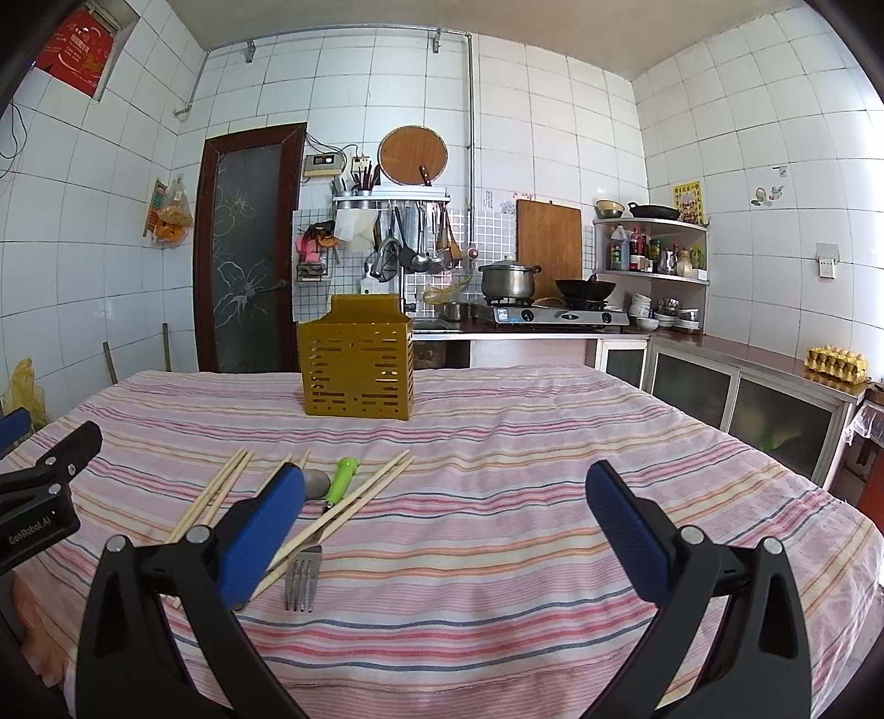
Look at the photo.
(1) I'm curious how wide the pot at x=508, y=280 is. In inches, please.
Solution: 9.1 inches
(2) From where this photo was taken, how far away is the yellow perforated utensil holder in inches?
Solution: 17.3 inches
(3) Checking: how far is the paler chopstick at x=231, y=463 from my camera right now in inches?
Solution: 11.9 inches
